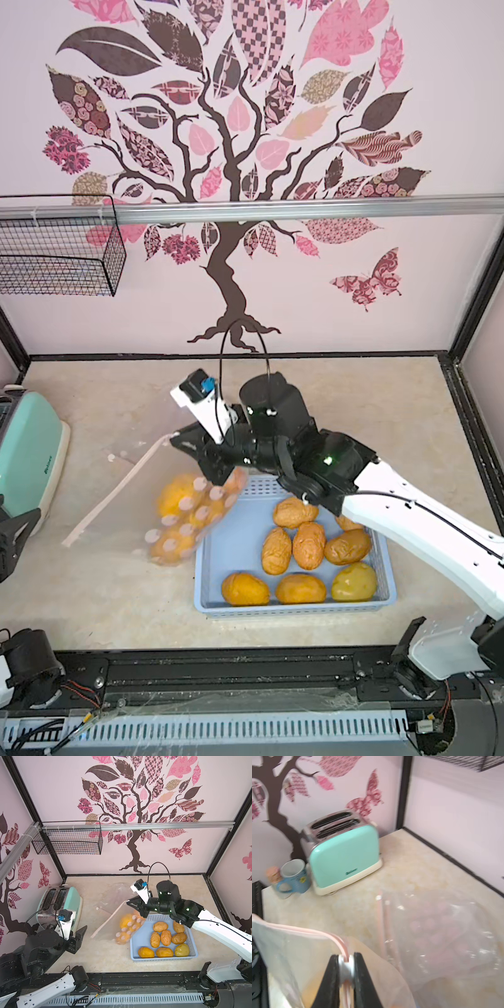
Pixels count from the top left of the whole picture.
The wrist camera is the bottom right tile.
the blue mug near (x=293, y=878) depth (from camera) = 45 cm
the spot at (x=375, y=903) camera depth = 51 cm
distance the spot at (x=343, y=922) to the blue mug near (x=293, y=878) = 21 cm
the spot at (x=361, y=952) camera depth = 40 cm
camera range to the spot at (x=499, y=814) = 50 cm
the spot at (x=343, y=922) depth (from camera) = 47 cm
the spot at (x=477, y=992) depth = 38 cm
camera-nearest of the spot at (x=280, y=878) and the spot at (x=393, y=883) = the spot at (x=280, y=878)
